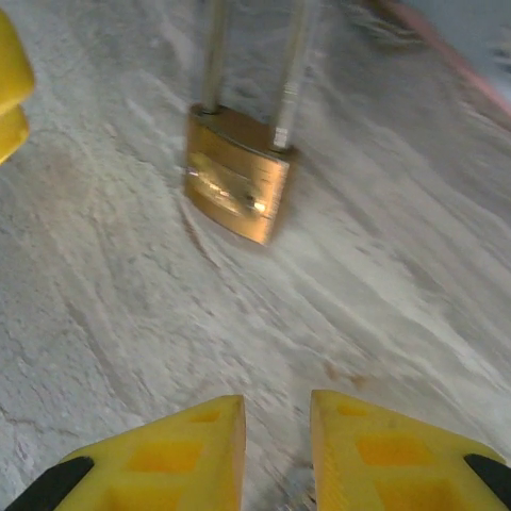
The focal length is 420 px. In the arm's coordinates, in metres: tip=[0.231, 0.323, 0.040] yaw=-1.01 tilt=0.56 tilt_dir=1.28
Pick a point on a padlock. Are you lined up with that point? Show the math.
Padlock: pixel (241, 159)
Spot straight below the gripper: (311, 380)
Offset right in the image ≈ -0.009 m
Offset up in the image ≈ 0.057 m
Image right, in the arm's axes = (cos(yaw), sin(yaw)) = (cos(-1.01), sin(-1.01)) = (0.532, -0.847)
Image up, in the arm's axes = (-sin(yaw), cos(yaw)) = (0.847, 0.532)
Move = offset right × image right + offset up × image up = -0.009 × (0.532, -0.847) + 0.057 × (0.847, 0.532) = (0.043, 0.038) m
New position = tip + move = (0.231, 0.323) + (0.043, 0.038) = (0.274, 0.361) m
Distance to move = √(0.043² + 0.038²) = 0.057 m
Lined up (within 0.02 m)? 0.057 ≥ 0.02, so no
